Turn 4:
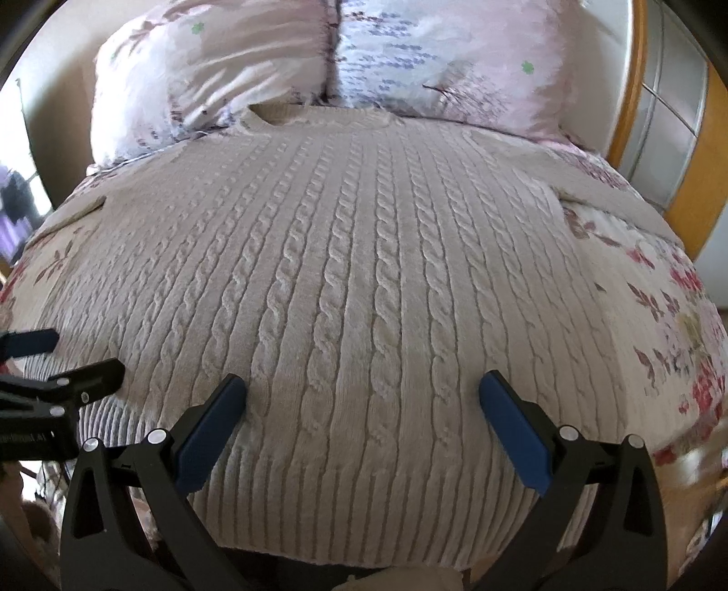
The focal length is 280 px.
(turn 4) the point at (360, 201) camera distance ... 7.4 in
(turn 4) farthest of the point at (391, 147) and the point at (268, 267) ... The point at (391, 147)
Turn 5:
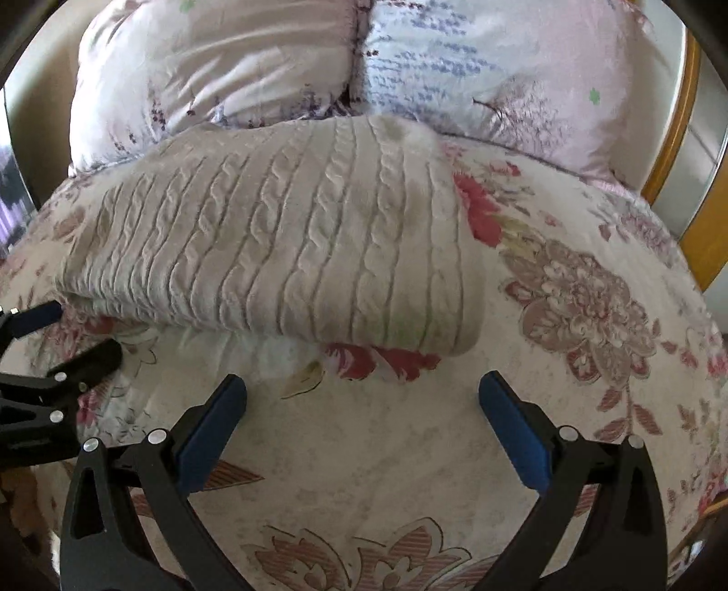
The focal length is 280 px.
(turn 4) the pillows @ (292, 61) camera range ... 11.8 in
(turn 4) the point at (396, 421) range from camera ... 3.8 in
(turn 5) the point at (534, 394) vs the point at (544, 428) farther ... The point at (534, 394)
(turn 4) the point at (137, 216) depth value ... 7.9 in
